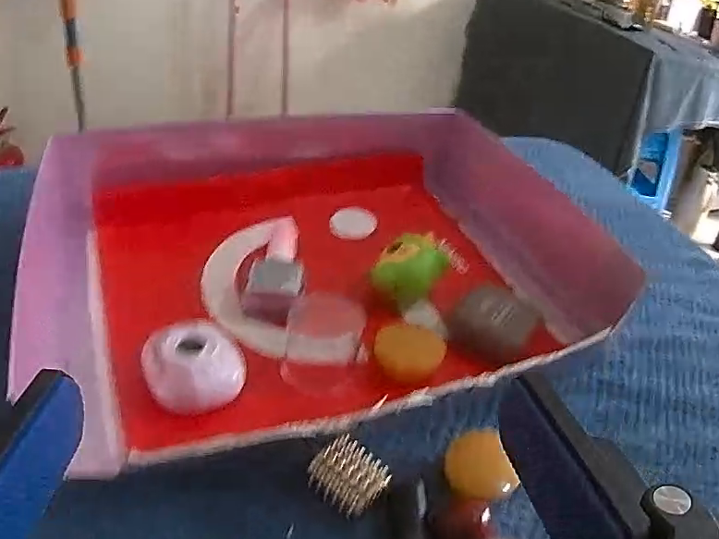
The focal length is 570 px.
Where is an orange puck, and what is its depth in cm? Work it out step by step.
Position in the image: (411, 350)
Edges: (373, 344), (442, 363)
Size in the image = sqrt((442 - 373)^2 + (363 - 344)^2) = 72 px
Real size ≈ 3.7 cm
Depth = focal length * real size / size in the image = 570 * 3.7 / 72 = 29.3 cm
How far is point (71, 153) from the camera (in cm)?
35.4
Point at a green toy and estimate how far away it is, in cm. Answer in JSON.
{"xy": [408, 268], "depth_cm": 32.0}
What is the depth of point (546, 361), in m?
0.25
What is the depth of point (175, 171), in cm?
38.1
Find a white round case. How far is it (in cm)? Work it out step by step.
Position in the image: (194, 369)
Edges: (144, 379), (244, 357)
Size in the image = sqrt((244 - 144)^2 + (379 - 357)^2) = 102 px
Real size ≈ 4.8 cm
Depth = focal length * real size / size in the image = 570 * 4.8 / 102 = 26.8 cm
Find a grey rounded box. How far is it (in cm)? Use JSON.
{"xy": [493, 320], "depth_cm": 30.1}
